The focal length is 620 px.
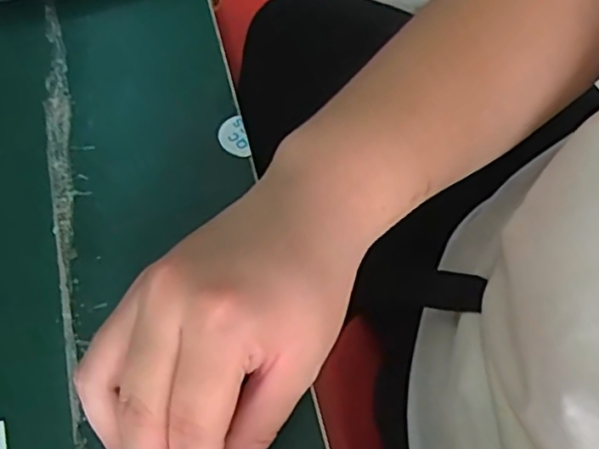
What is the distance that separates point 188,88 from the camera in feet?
1.164

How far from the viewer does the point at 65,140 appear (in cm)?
32.5

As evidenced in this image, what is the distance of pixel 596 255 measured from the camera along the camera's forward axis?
0.243 m

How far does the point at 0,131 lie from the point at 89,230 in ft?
0.599

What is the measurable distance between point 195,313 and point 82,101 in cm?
18.9

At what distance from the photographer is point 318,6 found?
605 mm

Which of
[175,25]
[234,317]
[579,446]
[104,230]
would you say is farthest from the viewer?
[175,25]

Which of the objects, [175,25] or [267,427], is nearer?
[267,427]

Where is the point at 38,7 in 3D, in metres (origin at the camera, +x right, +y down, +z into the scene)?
(-0.158, -0.131, 0.371)

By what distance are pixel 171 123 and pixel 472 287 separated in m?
0.184

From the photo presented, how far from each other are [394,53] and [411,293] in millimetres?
134

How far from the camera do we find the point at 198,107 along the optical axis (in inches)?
13.54

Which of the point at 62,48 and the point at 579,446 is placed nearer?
the point at 579,446

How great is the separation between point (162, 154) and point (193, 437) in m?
0.172

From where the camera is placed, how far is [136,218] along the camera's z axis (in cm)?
30.6

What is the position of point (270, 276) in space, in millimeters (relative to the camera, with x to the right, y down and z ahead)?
(-10, 18, 218)

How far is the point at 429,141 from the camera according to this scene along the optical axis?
278mm

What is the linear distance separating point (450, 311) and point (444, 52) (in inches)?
5.18

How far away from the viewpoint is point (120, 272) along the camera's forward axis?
28.9 cm

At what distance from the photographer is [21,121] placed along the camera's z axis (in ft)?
1.412

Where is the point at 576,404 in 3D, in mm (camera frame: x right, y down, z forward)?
(97, 64, 226)

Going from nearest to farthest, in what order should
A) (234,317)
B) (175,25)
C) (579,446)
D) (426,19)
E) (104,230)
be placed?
1. (234,317)
2. (579,446)
3. (104,230)
4. (426,19)
5. (175,25)
